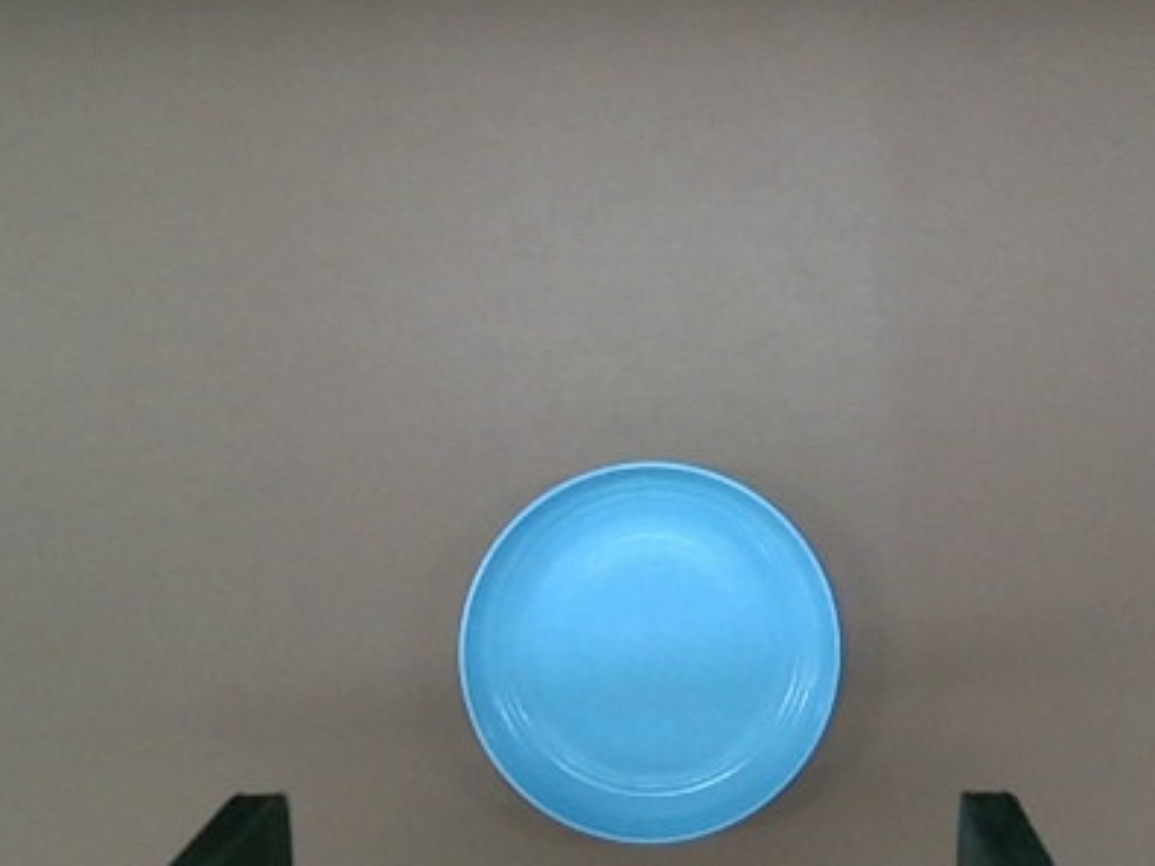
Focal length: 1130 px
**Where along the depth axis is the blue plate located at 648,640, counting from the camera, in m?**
0.603 m.

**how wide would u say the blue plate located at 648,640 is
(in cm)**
19.7 cm.

